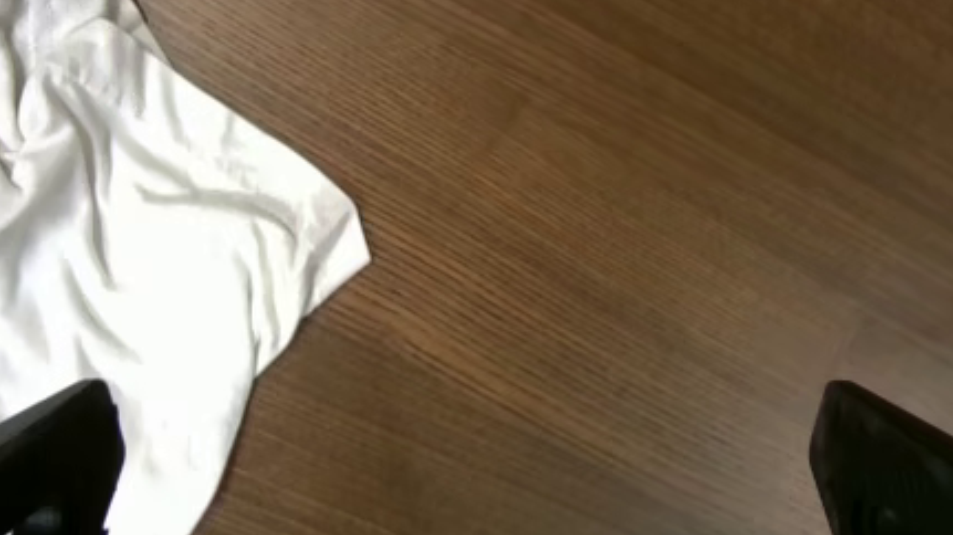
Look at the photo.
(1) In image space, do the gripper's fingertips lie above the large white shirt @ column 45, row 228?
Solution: No
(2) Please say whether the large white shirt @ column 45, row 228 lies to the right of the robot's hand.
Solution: No
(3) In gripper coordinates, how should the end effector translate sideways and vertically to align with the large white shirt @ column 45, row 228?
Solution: Left by 5.1 in; down by 1.6 in
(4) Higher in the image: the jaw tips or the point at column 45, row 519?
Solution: The jaw tips
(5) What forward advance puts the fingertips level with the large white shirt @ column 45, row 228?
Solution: ~4.6 in
